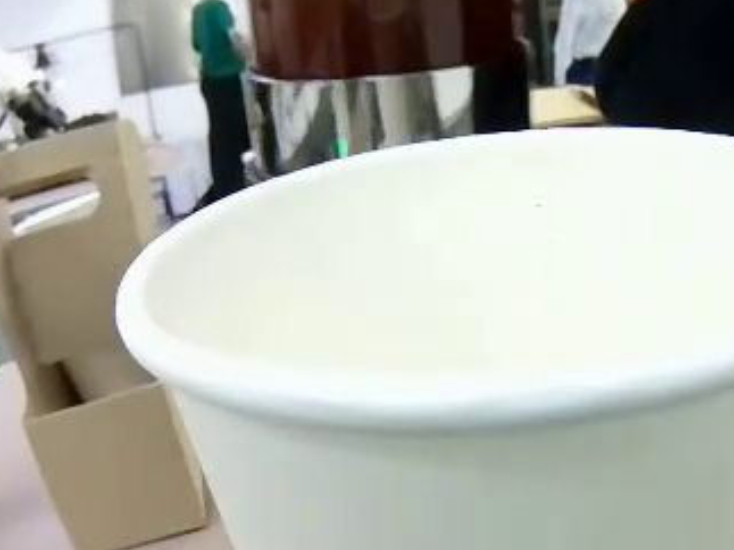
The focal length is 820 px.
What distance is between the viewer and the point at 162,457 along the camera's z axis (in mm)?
441

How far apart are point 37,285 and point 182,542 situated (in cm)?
17.9

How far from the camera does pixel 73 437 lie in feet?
1.387

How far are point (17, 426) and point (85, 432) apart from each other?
0.262 metres

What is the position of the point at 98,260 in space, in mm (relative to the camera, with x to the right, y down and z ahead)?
(-165, -12, 492)

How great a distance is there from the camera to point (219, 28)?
4283mm

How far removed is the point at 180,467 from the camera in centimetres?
44.6

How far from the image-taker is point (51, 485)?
1.394 ft

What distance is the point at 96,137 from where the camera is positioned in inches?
18.29

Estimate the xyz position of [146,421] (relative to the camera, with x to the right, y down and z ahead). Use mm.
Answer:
(-120, 76, 432)

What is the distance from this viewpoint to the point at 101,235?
19.21 inches

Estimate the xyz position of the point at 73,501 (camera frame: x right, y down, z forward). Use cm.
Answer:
(-16.7, 12.0, 43.2)

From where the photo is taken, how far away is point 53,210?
487 millimetres

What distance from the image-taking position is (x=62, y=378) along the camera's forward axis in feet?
1.743
